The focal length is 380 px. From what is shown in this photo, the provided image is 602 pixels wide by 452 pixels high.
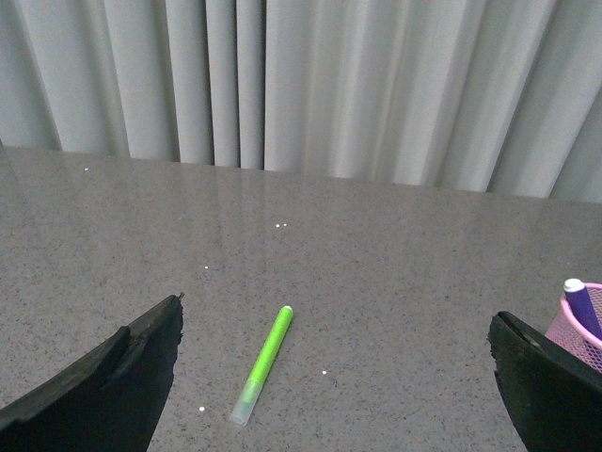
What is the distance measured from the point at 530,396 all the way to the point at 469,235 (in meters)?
0.531

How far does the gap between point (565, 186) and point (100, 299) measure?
81.2cm

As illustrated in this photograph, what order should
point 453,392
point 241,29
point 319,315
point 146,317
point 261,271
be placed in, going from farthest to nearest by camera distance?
point 241,29 → point 261,271 → point 319,315 → point 453,392 → point 146,317

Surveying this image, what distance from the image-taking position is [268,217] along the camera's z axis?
0.586 m

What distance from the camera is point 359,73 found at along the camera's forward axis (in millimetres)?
619

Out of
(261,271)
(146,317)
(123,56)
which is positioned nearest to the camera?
(146,317)

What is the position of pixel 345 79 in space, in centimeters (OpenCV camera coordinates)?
(7.6, -25.8, 63.5)

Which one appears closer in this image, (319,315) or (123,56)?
(319,315)

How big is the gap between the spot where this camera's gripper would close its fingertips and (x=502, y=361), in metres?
0.044

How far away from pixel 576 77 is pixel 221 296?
25.01 inches

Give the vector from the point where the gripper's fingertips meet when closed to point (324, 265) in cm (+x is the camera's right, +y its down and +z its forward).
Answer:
(2.3, 2.2, 39.0)

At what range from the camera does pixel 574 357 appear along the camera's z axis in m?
0.080

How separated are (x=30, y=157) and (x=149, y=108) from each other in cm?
27.6

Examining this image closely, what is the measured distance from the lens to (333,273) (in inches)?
18.77

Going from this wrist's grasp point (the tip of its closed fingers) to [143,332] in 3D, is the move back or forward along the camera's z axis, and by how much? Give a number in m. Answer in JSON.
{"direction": "back", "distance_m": 0.019}

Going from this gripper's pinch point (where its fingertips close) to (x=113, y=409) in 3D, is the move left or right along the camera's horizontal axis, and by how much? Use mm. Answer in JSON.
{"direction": "left", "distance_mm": 44}

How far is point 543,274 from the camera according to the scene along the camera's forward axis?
0.497 metres

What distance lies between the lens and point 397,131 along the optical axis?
684 mm

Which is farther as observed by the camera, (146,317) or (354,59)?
(354,59)

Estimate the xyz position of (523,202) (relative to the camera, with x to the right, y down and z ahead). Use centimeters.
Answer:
(40.3, -5.2, 67.4)

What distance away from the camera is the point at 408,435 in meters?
0.302

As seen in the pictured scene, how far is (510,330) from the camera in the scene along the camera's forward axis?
3.58 inches

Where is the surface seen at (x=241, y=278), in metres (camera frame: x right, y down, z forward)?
(-0.073, 0.057, 0.462)

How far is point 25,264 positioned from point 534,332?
1.796 ft

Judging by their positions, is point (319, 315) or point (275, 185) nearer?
point (319, 315)

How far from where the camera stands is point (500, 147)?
65.8 cm

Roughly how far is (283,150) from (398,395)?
49.4cm
